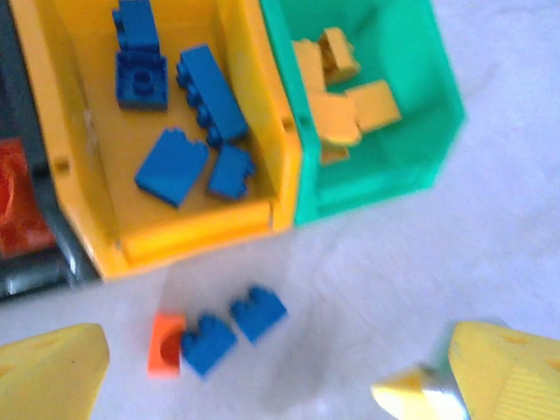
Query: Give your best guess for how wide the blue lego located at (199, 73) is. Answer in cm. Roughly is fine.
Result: Width-wise, the blue lego located at (199, 73) comes in at 3 cm.
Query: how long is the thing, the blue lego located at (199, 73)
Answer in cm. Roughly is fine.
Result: The overall length of the blue lego located at (199, 73) works out to 7 cm.
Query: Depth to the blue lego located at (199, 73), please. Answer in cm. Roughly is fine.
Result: From the lens, the blue lego located at (199, 73) is about 23 cm away.
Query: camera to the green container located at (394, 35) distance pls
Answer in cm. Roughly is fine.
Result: The green container located at (394, 35) lies at roughly 26 cm from the camera.
